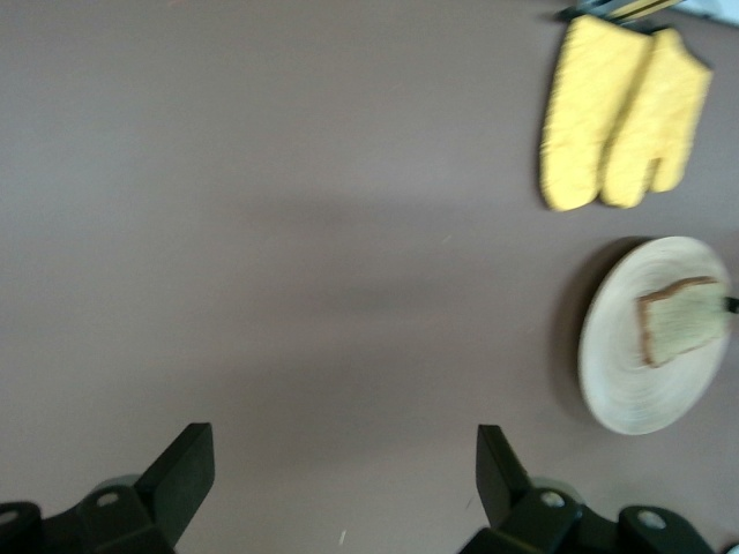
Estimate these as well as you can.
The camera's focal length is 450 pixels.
the spot at (x=387, y=30) depth value (inches): 18.4
depth of the spot at (x=152, y=182) (inches): 16.2
the plate located at (x=622, y=368) camera range (inches): 26.9
depth of the spot at (x=537, y=423) (inches): 25.7
the spot at (x=229, y=27) range from camera (inches): 16.2
the spot at (x=699, y=466) distance to camera (inches): 32.8
